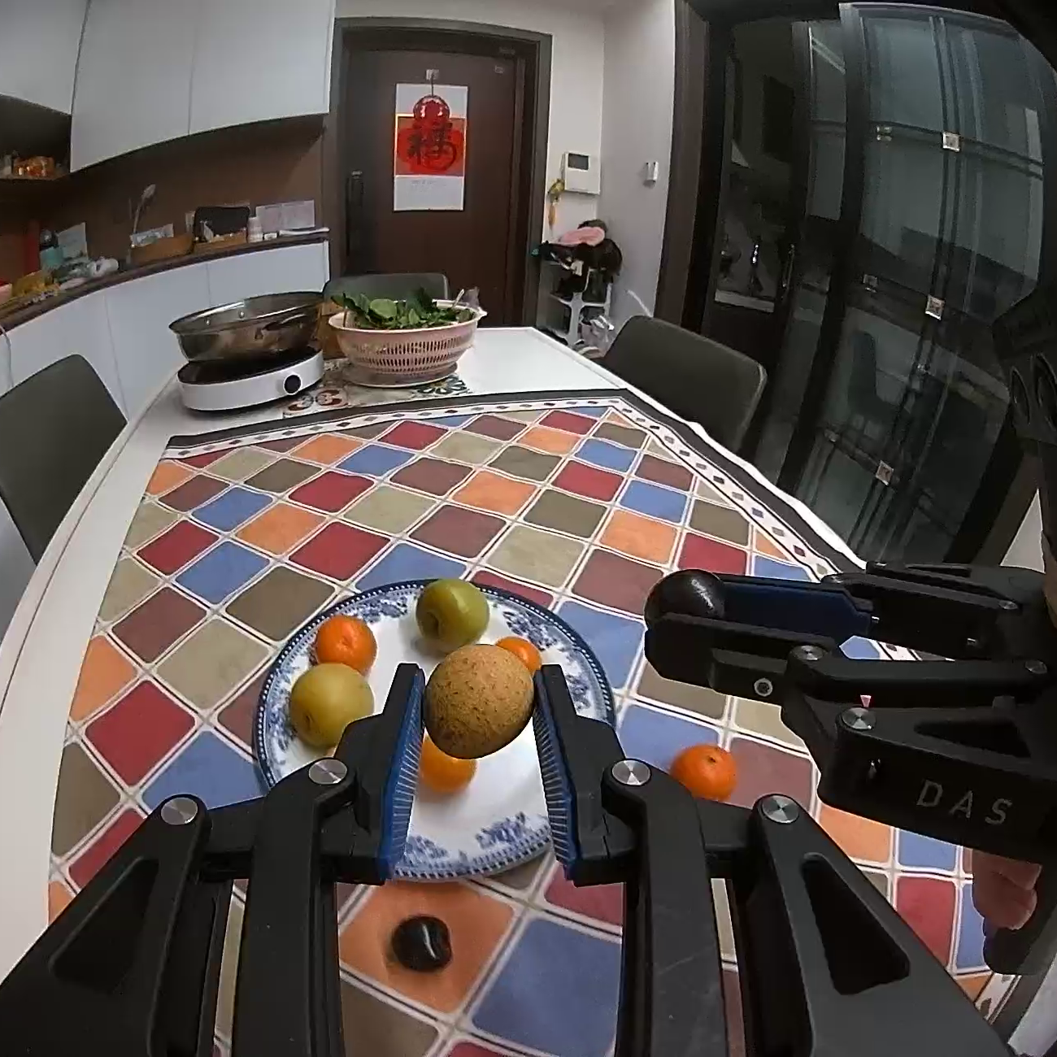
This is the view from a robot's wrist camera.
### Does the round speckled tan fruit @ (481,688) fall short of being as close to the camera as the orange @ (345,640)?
no

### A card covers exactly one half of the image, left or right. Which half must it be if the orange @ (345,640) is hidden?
left

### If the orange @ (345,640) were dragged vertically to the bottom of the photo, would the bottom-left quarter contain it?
yes

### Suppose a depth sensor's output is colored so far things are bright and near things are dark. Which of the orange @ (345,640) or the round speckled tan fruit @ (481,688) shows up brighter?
the orange

